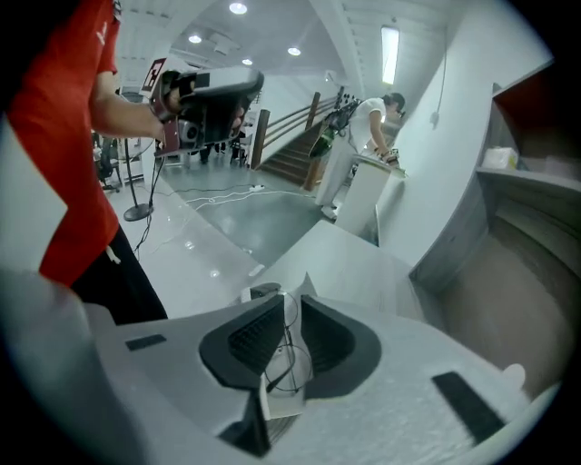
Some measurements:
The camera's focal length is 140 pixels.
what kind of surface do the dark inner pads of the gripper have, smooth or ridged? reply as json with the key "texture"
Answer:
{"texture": "ridged"}
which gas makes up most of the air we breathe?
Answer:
nitrogen
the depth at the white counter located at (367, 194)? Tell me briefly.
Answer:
113 cm.
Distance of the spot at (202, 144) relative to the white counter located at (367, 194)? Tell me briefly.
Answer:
About 127 cm apart.
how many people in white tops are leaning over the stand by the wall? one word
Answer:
one
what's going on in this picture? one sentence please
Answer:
a fisheye view from a gripper shows a bright indoor space where someone on the left holds up a device and another person leans over a white stand near some stairs.
